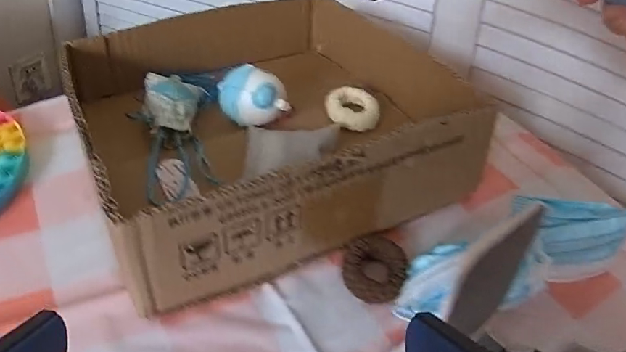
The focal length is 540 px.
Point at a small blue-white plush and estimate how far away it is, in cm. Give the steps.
Location: (252, 96)
Endpoints: (234, 68), (268, 123)
Span in pixels = √((268 - 234)² + (123 - 68)²) = 65 px
Physical span ≈ 4.9 cm
Distance = focal length · physical span / span in pixels = 540 · 4.9 / 65 = 40.7 cm
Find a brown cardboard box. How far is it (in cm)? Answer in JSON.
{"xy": [232, 237], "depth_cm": 28.4}
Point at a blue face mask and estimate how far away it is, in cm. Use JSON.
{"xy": [582, 237], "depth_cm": 26.7}
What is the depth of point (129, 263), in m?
0.27
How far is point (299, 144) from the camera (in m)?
0.36
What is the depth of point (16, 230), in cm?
36.0
